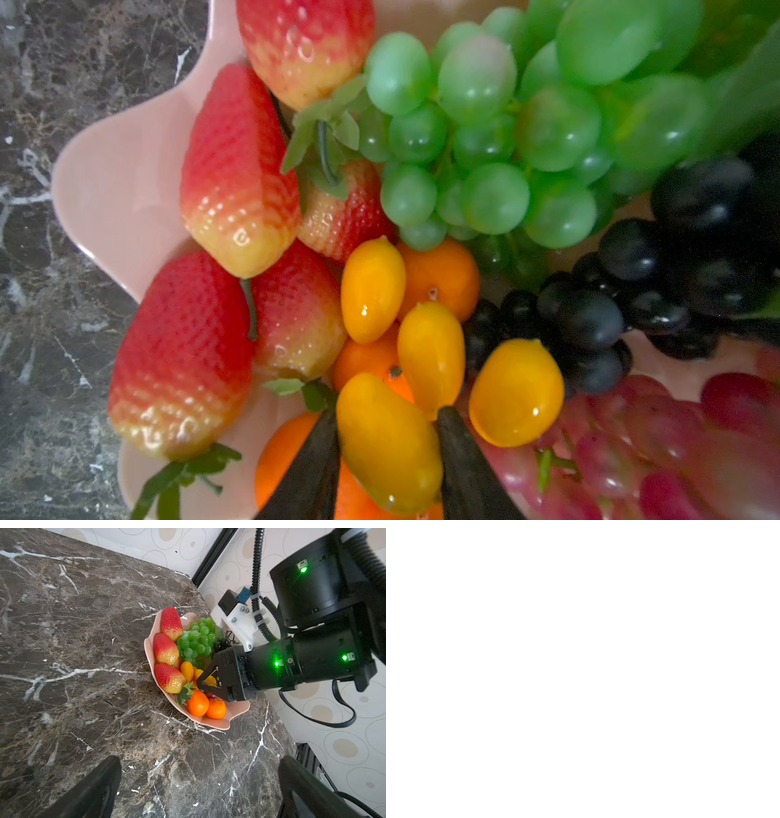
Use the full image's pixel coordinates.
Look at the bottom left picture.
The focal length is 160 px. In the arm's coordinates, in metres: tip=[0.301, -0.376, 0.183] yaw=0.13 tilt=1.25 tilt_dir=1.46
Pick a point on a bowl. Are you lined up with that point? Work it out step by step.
Bowl: at (217, 725)
Going straight down, the gripper lands at: (116, 795)
Offset right in the image: about 0.116 m
Offset up in the image: about 0.090 m
Image right, in the arm's axes = (cos(yaw), sin(yaw)) = (cos(0.13), sin(0.13)) = (0.992, 0.130)
Image up, in the arm's axes = (-sin(yaw), cos(yaw)) = (-0.130, 0.992)
Move = offset right * image right + offset up * image up = 0.116 * (0.992, 0.130) + 0.090 * (-0.130, 0.992) = (0.103, 0.104) m
Target = tip + move = (0.301, -0.376) + (0.103, 0.104) = (0.404, -0.272) m
Distance to move = sqrt(0.103^2 + 0.104^2) = 0.146 m
Lined up (within 0.02 m)? 0.146 >= 0.02, so no
